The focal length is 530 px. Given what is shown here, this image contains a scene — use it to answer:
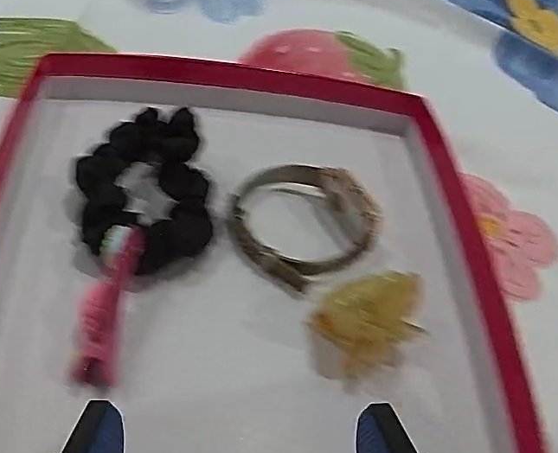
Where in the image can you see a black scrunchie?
(144, 195)

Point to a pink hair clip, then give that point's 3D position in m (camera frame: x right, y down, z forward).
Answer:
[102,329], at (-0.059, 0.034, 0.170)

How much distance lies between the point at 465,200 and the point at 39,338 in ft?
0.632

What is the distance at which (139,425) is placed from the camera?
164 mm

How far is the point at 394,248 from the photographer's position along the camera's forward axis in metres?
0.245

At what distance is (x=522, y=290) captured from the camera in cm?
25.0

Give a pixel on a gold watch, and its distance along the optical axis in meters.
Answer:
(308, 221), 0.242 meters

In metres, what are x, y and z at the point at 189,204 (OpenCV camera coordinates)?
(-0.036, -0.009, 0.213)

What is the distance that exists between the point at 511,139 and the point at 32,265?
0.289 metres

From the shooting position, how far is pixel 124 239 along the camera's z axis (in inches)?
7.33

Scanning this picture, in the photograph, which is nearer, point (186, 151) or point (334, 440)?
point (334, 440)

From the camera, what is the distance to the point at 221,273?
0.213m

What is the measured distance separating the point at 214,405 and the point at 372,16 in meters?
0.287

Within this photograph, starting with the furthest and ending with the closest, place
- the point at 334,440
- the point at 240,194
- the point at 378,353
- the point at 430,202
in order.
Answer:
the point at 430,202, the point at 240,194, the point at 378,353, the point at 334,440

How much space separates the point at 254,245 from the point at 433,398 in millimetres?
96

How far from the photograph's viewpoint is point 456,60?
353 millimetres

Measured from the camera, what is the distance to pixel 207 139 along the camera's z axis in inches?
10.10

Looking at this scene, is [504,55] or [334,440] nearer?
[334,440]

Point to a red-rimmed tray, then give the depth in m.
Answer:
[472,264], 0.227 m

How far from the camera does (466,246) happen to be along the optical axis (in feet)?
0.764

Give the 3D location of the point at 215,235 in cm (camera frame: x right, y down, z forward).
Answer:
(-2.6, 0.4, 21.7)
